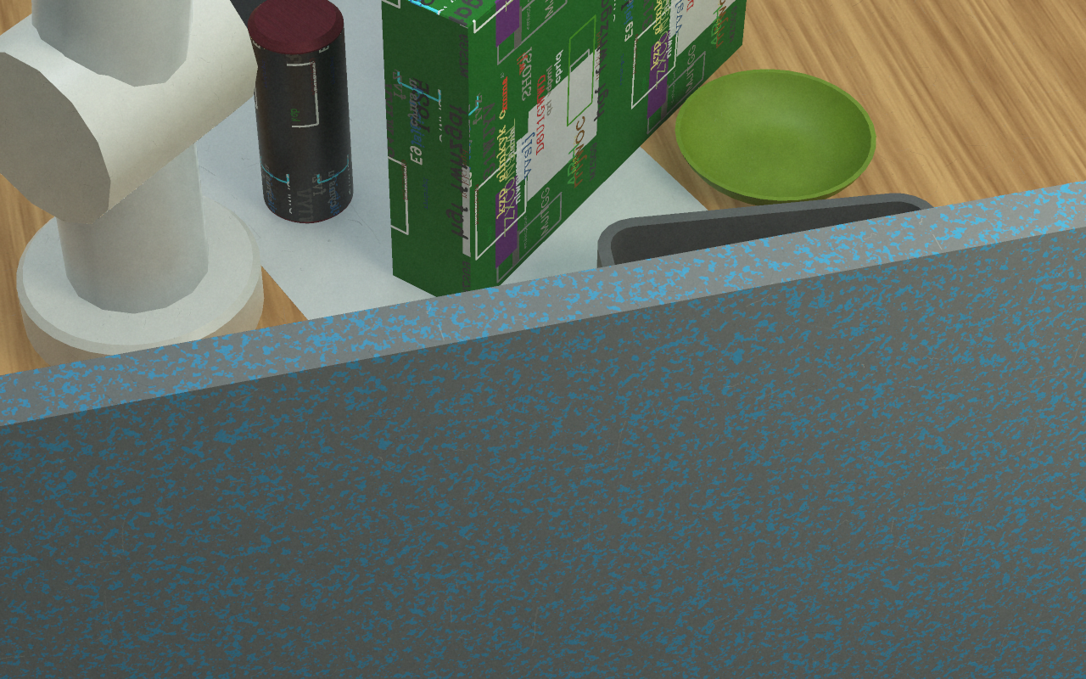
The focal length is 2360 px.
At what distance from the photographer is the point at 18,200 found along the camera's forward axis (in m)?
1.391

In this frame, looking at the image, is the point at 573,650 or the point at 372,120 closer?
the point at 573,650

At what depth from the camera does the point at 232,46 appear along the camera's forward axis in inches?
47.43

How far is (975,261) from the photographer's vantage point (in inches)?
28.91

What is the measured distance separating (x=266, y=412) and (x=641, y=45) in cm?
71.5

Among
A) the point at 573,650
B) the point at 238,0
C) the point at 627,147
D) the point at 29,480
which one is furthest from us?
the point at 238,0

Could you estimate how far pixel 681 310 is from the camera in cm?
71.4

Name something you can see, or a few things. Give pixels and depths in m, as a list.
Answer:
- can [302,109]: 1.313 m

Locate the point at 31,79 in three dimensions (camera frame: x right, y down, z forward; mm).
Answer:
(-249, -127, 1149)

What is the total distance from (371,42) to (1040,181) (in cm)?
42.7

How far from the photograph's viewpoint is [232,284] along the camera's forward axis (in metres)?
1.294

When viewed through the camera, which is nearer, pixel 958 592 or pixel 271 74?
pixel 958 592

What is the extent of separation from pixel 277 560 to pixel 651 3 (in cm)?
68.2

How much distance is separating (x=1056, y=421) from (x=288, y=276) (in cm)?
63.6

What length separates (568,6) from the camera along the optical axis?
1.268 meters

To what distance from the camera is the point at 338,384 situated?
697 millimetres

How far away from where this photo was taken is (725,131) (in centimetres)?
143.4

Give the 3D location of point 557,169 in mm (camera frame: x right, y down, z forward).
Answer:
(8, -97, 1345)
